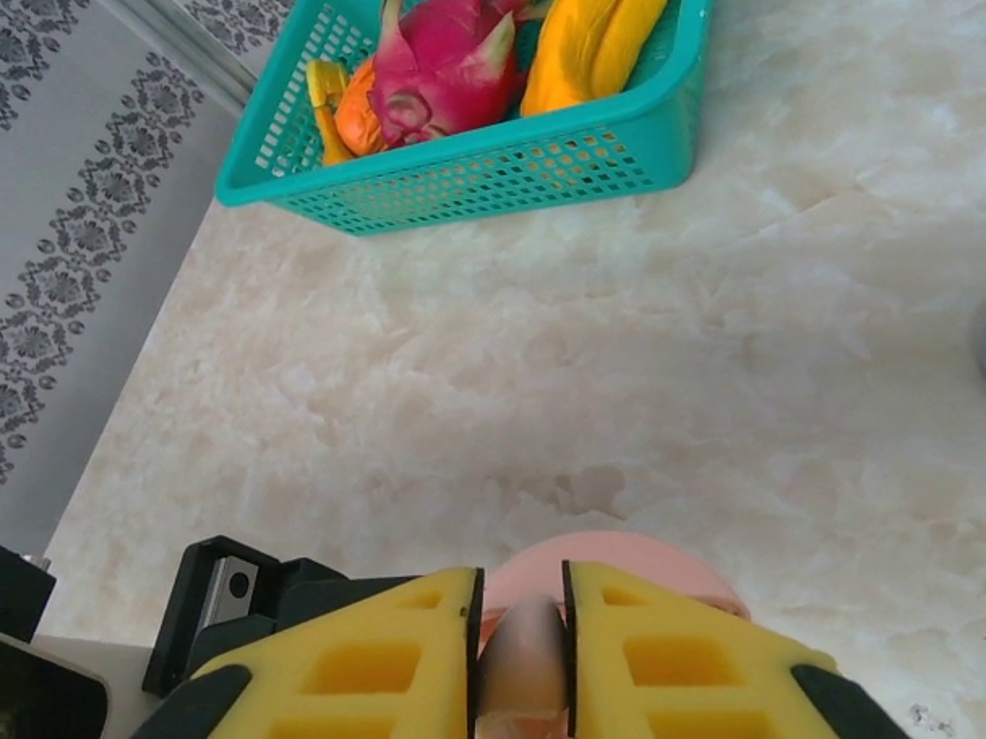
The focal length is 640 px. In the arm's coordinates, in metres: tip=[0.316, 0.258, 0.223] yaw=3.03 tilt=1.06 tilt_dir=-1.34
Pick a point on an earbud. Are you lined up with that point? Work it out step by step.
Earbud: pixel (524, 668)
Going straight down, the gripper lands at: (523, 597)
Gap right in the picture ≈ 0.004 m
Gap up in the picture ≈ -0.010 m
Picture right, in the arm's axes = (cos(yaw), sin(yaw)) = (cos(3.03), sin(3.03)) = (-0.994, 0.111)
Picture up, in the arm's axes = (-sin(yaw), cos(yaw)) = (-0.111, -0.994)
Move = gap right · picture right + gap up · picture up = 0.004 · (-0.994, 0.111) + (-0.010) · (-0.111, -0.994) = (-0.003, 0.010) m
New position = tip + move = (0.316, 0.258) + (-0.003, 0.010) = (0.313, 0.268) m
Distance to move = √((-0.003)² + 0.010²) = 0.010 m
Lined up (within 0.02 m)? 0.010 < 0.02, so yes
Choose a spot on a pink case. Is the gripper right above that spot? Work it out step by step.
Pink case: pixel (649, 563)
Going straight down, the gripper lands at: (523, 597)
Gap right in the picture ≈ 0.013 m
Gap up in the picture ≈ 0.008 m
Picture right, in the arm's axes = (cos(yaw), sin(yaw)) = (cos(3.03), sin(3.03)) = (-0.994, 0.111)
Picture up, in the arm's axes = (-sin(yaw), cos(yaw)) = (-0.111, -0.994)
Move = gap right · picture right + gap up · picture up = 0.013 · (-0.994, 0.111) + 0.008 · (-0.111, -0.994) = (-0.014, -0.007) m
New position = tip + move = (0.316, 0.258) + (-0.014, -0.007) = (0.302, 0.251) m
Distance to move = √((-0.014)² + (-0.007)²) = 0.016 m
Lined up (within 0.02 m)? 0.016 < 0.02, so yes
